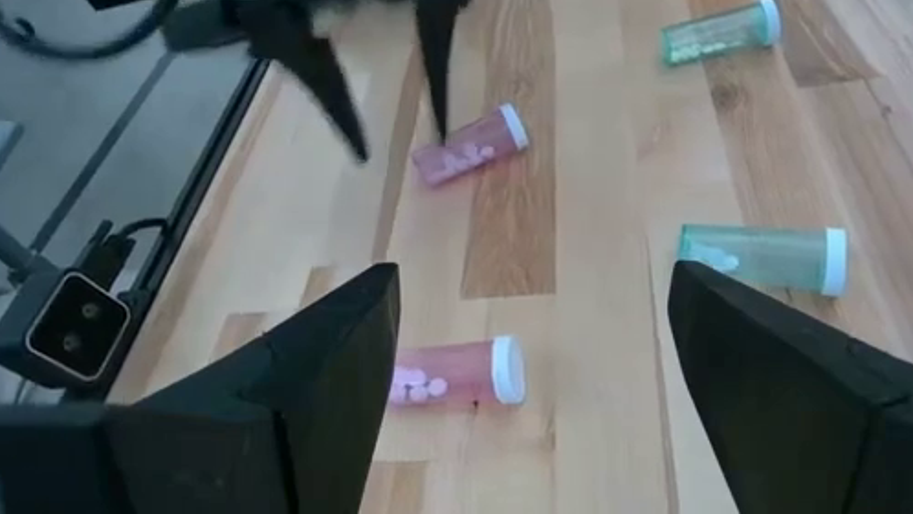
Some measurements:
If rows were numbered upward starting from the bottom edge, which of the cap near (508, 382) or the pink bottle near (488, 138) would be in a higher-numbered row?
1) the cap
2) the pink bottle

2

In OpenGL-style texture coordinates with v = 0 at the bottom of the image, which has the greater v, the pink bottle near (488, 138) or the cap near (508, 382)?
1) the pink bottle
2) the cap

1

